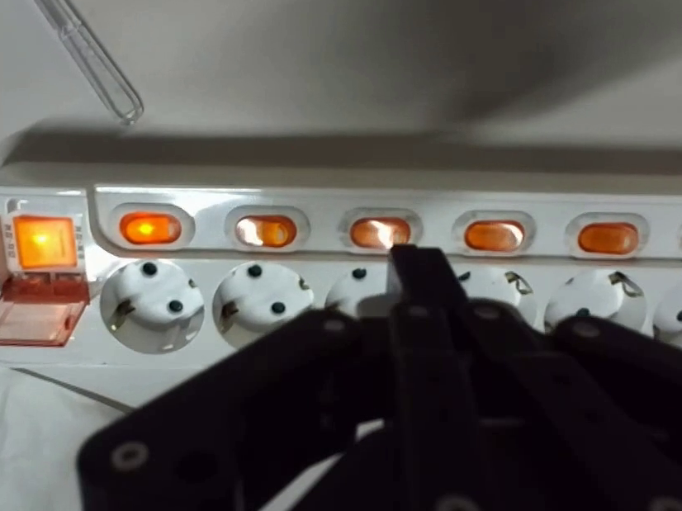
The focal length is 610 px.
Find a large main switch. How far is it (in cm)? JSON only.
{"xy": [44, 243], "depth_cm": 22.0}
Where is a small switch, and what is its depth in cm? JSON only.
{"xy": [151, 228], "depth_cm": 21.9}
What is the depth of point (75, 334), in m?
0.23
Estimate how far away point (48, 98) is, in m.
0.24
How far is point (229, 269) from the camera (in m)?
0.22
